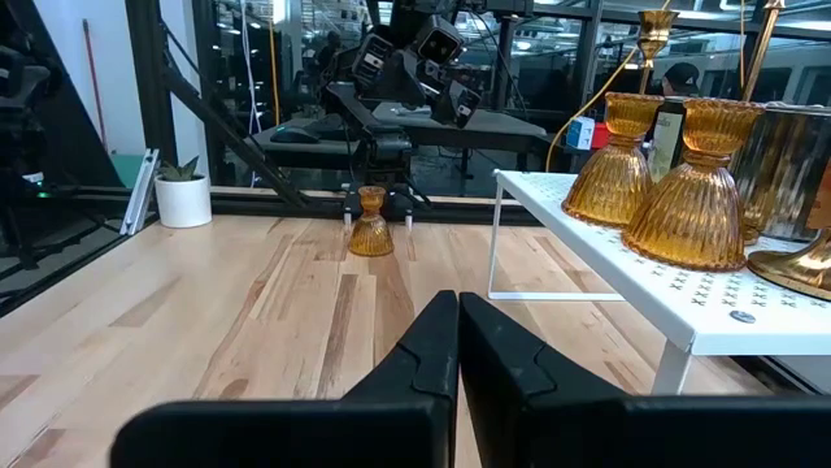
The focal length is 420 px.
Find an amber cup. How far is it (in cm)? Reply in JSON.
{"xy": [370, 242], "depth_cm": 60.8}
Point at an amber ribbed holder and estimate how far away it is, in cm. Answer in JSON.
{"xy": [613, 183], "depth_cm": 30.5}
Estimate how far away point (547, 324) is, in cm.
46.0
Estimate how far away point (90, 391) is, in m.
0.322
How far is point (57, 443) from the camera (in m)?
0.276
